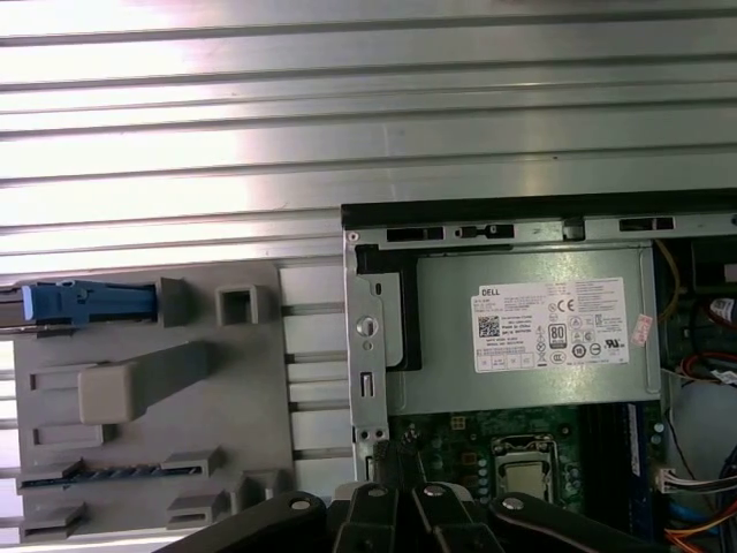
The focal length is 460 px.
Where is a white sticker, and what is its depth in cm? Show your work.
Pixel: (536, 325)
Edge pixels: (473, 329), (625, 320)
Size in the image = √((625 − 473)² + (329 − 320)²) = 152 px
Real size ≈ 7.6 cm
Distance = focal length × real size / size in the image = 460 × 7.6 / 152 = 23.0 cm
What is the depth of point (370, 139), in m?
0.38
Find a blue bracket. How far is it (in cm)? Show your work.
Pixel: (77, 302)
Edge pixels: (88, 282), (90, 321)
Size in the image = √((90 − 88)² + (321 − 282)²) = 39 px
Real size ≈ 2.2 cm
Distance = focal length × real size / size in the image = 460 × 2.2 / 39 = 25.9 cm
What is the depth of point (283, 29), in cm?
38.4
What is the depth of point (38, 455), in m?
0.36
